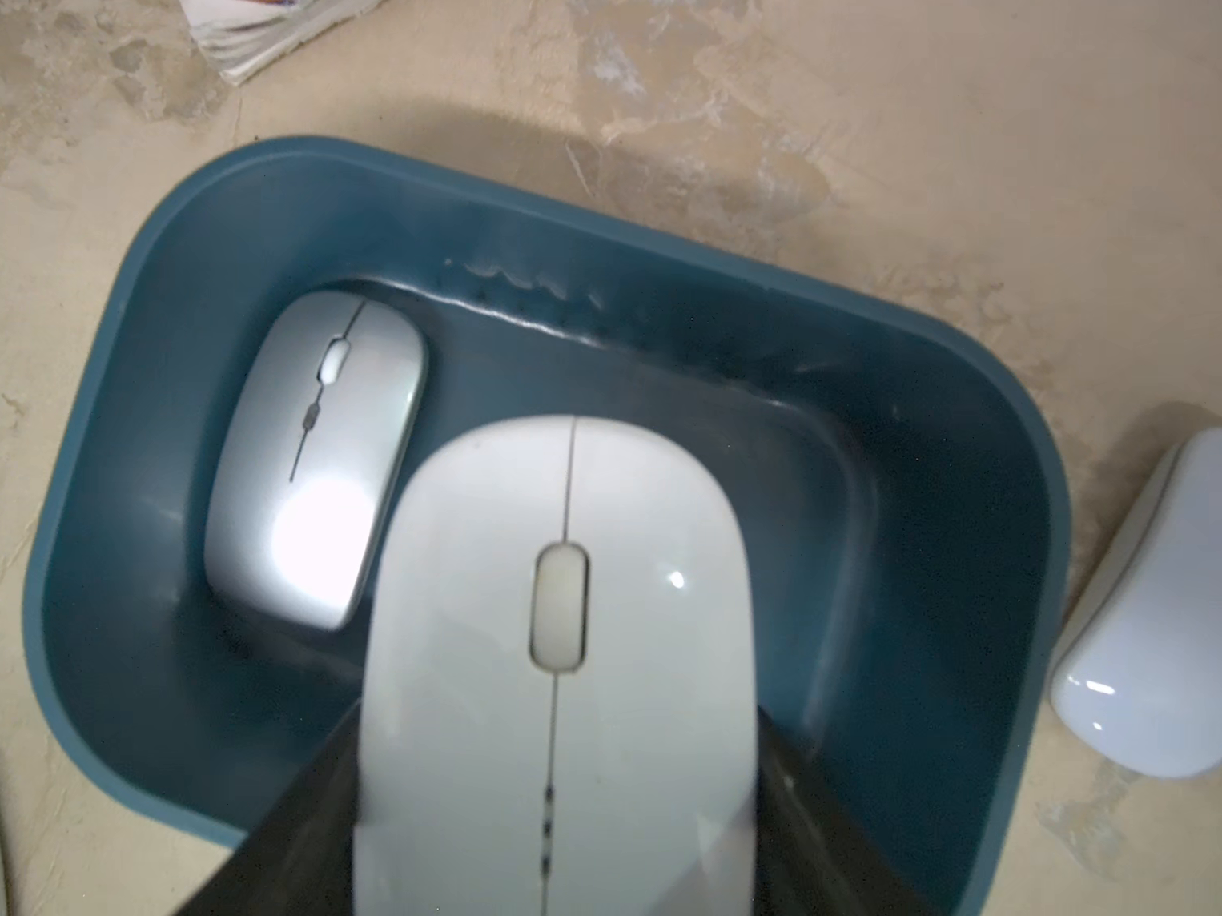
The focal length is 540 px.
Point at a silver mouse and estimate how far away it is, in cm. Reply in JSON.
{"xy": [320, 427], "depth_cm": 17.7}
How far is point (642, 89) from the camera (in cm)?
20.8
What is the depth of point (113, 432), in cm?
14.7
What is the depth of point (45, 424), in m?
0.21
